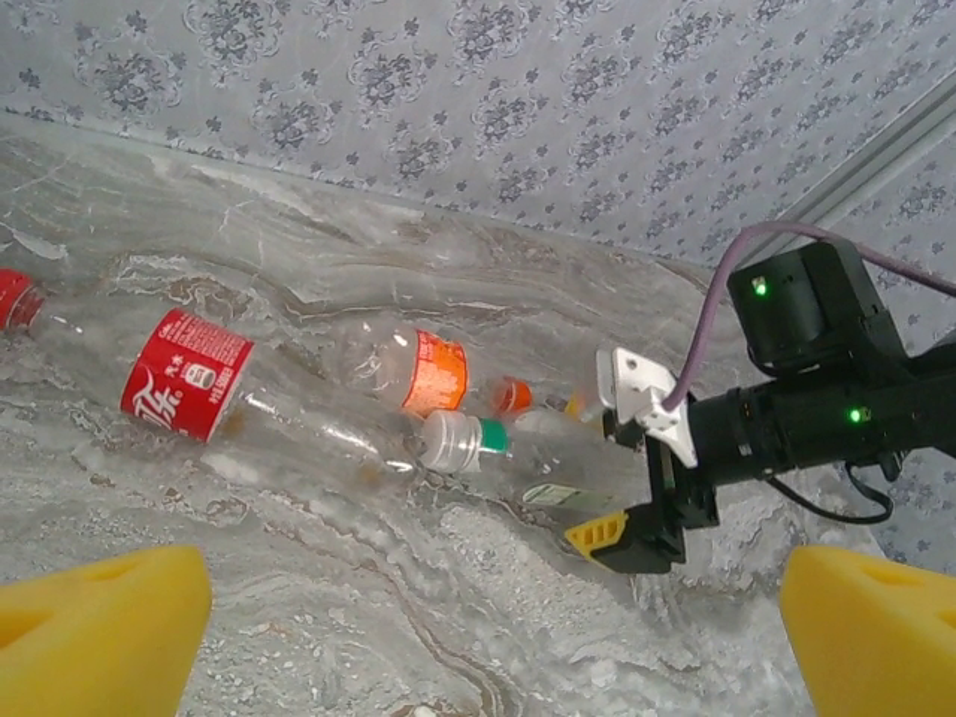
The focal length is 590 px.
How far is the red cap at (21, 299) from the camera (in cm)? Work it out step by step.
Real size ~ 2.7 cm
Endpoints: (21, 272), (21, 326)
Size in the image = 326 - 272 = 54 px
Distance = focal length * real size / size in the image = 590 * 2.7 / 54 = 29.5 cm
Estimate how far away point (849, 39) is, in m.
0.566
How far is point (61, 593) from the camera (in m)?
0.073
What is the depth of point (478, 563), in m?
0.386
